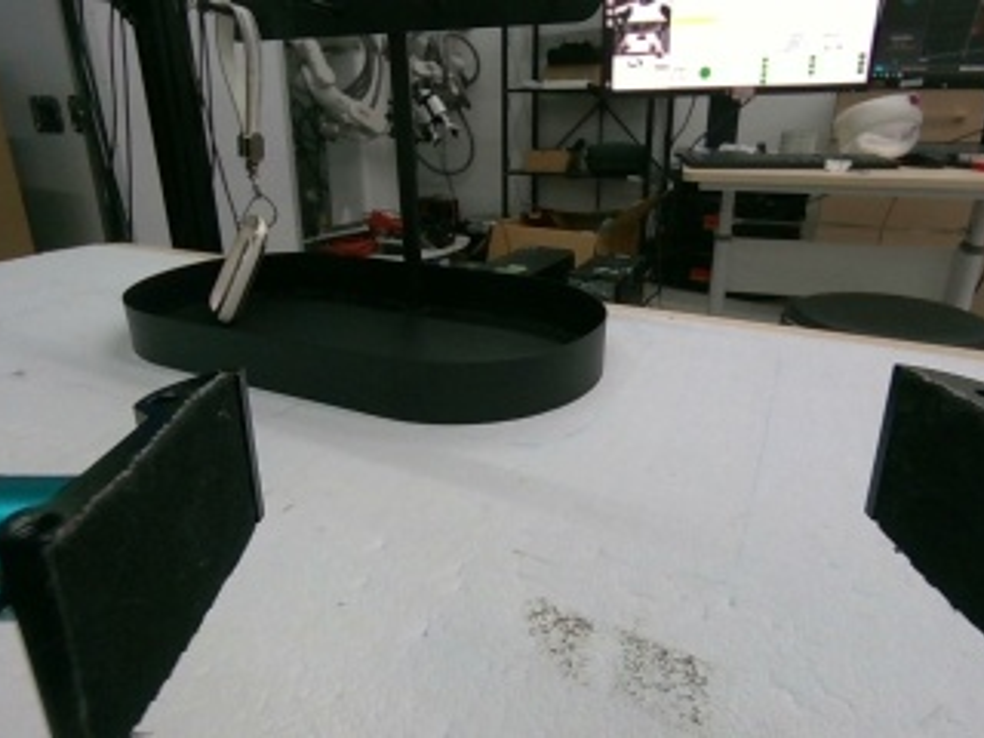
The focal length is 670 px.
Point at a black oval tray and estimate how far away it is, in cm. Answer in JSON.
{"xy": [465, 367], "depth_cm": 28.6}
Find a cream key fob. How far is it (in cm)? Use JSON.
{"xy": [241, 265], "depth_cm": 42.1}
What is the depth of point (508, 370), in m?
0.288
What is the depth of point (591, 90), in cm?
291.5
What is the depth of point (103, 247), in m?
0.668
